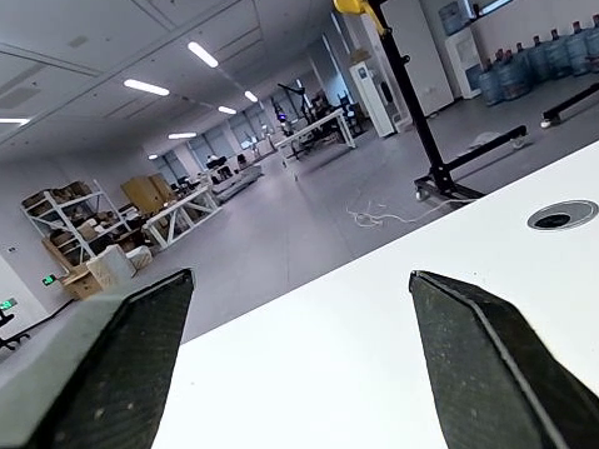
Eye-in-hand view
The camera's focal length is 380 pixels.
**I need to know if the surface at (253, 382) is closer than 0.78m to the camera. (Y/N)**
Y

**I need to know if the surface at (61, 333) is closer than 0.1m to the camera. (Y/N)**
Y

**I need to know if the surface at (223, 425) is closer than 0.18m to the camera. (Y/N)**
N

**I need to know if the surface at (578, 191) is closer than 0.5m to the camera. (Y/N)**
Y

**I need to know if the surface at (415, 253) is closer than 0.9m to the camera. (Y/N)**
Y

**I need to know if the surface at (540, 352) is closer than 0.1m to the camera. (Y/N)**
Y

